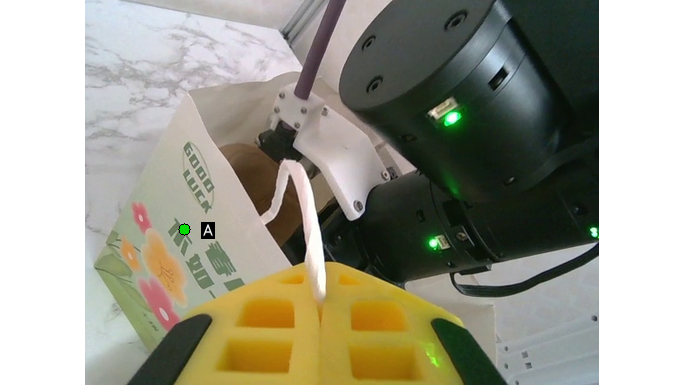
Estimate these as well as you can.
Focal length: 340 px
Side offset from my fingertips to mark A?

left: 82 mm

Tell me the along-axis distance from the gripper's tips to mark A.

90 mm

